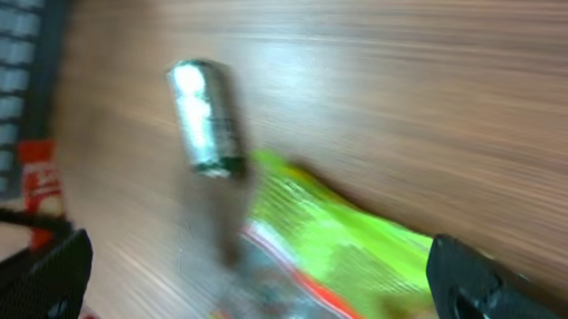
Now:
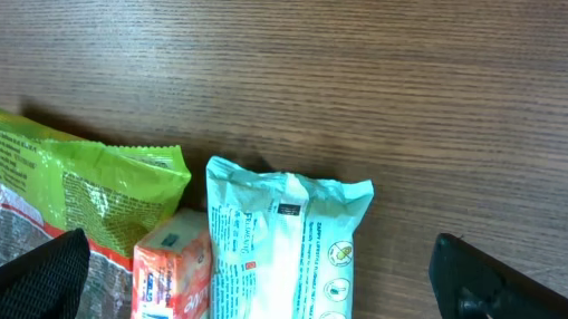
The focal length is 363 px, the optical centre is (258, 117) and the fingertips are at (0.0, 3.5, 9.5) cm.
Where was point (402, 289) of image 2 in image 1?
out of view
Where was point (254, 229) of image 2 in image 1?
out of view
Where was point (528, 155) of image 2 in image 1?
out of view
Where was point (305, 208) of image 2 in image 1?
out of view
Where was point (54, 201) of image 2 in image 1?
[317, 256]
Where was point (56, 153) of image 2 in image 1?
[335, 217]
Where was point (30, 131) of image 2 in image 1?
[313, 190]
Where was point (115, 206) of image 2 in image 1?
[384, 283]
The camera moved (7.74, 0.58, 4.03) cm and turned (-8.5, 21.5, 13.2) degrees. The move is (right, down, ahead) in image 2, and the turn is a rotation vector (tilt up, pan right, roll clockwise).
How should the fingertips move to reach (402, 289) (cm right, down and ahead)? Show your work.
Same point in image 1: out of view, so can't triangulate
Depth ≈ 18.8 cm
Right of the camera = (x - centre x) × depth / focal length = (402 - 258) × 18.8 / 363 = 7.5 cm
Down from the camera = (y - centre y) × depth / focal length = (289 - 117) × 18.8 / 363 = 8.9 cm
Offset = (right, down, depth) - fingertips = (7.5, 8.9, 18.8) - (0.0, 3.5, 9.5) = (7.5, 5.4, 9.3) cm
Between the fingers? no
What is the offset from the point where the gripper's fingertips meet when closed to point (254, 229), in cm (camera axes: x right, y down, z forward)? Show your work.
Same point in image 1: out of view, so can't triangulate
Depth ≈ 16.7 cm
Right of the camera = (x - centre x) × depth / focal length = (254 - 258) × 16.7 / 363 = -0.2 cm
Down from the camera = (y - centre y) × depth / focal length = (229 - 117) × 16.7 / 363 = 5.2 cm
Offset = (right, down, depth) - fingertips = (-0.2, 5.2, 16.7) - (0.0, 3.5, 9.5) = (-0.2, 1.7, 7.2) cm
Between the fingers? no
